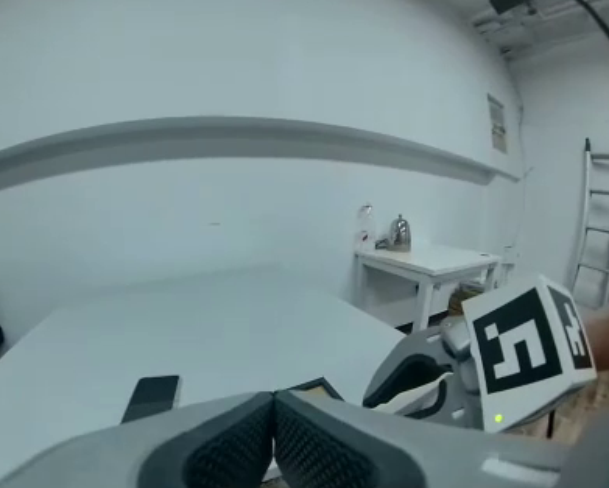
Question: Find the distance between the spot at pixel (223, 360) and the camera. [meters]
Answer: approx. 0.403 m

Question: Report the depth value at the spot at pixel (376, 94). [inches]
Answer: approx. 50.8 in

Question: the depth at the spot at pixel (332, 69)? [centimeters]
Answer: approx. 117.0 cm

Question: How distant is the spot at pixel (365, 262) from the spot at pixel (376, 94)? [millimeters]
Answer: approx. 1005 mm

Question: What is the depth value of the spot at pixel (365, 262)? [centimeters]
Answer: approx. 145.8 cm

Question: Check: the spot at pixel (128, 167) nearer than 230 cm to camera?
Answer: yep

